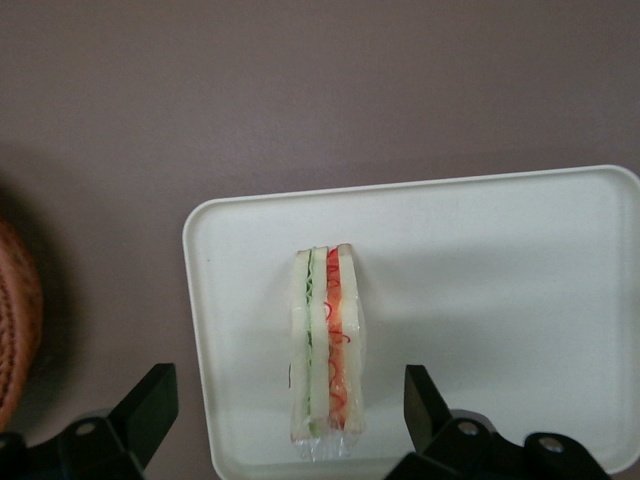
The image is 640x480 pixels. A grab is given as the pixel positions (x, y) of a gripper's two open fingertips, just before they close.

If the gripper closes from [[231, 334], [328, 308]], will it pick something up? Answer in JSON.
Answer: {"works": false, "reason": "slips"}

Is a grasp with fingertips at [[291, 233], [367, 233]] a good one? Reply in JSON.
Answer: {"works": false, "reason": "misses"}

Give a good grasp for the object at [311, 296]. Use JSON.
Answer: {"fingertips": [[263, 384], [389, 371]]}

